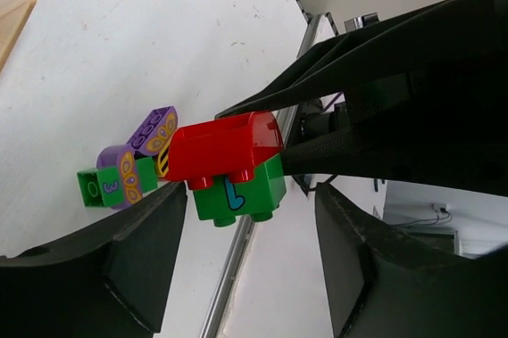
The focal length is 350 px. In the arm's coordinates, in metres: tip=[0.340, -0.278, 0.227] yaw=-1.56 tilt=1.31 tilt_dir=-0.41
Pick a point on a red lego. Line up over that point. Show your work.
Red lego: at (230, 145)
Going straight down, the gripper lands at: (248, 189)
Offset right in the picture ~ -0.025 m
Offset up in the picture ~ 0.013 m
Picture right, in the arm's axes = (cos(yaw), sin(yaw)) = (cos(-1.56), sin(-1.56)) = (0.011, -1.000)
Picture up, in the arm's axes = (-sin(yaw), cos(yaw)) = (1.000, 0.011)
Move = offset right * picture right + offset up * picture up = -0.025 * (0.011, -1.000) + 0.013 * (1.000, 0.011) = (0.013, 0.025) m
New position = tip + move = (0.340, -0.278) + (0.013, 0.025) = (0.353, -0.253) m
Length of the move = sqrt(0.013**2 + 0.025**2) = 0.028 m
Lined up to begin with (within 0.02 m)? 0.028 >= 0.02, so no
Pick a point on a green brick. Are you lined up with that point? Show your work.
Green brick: at (100, 186)
Going straight down, the gripper lands at: (248, 189)
Offset right in the picture ~ 0.044 m, ignoring height (the point only appears left of the landing spot because of the viewpoint)
Offset up in the picture ~ 0.013 m
Picture right, in the arm's axes = (cos(yaw), sin(yaw)) = (cos(-1.56), sin(-1.56)) = (0.011, -1.000)
Picture up, in the arm's axes = (-sin(yaw), cos(yaw)) = (1.000, 0.011)
Move = offset right * picture right + offset up * picture up = 0.044 * (0.011, -1.000) + 0.013 * (1.000, 0.011) = (0.013, -0.044) m
New position = tip + move = (0.340, -0.278) + (0.013, -0.044) = (0.353, -0.322) m
Length of the move = sqrt(0.013**2 + (-0.044)**2) = 0.046 m
Lined up (within 0.02 m)? 0.046 >= 0.02, so no
